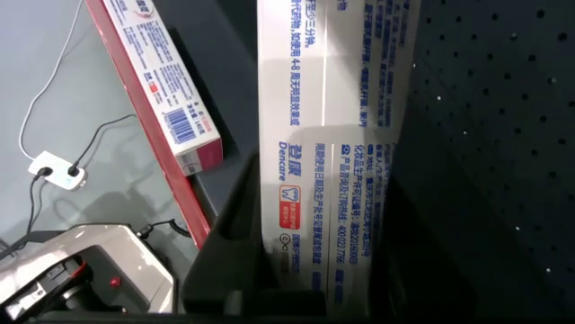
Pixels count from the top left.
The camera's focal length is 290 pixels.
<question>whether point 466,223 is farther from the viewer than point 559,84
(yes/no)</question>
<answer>Yes</answer>
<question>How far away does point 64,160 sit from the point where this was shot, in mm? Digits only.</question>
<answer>1153</answer>
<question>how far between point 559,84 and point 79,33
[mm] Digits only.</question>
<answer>1695</answer>
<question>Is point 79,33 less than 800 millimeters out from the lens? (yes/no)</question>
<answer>No</answer>
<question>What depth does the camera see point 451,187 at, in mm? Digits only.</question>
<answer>357</answer>
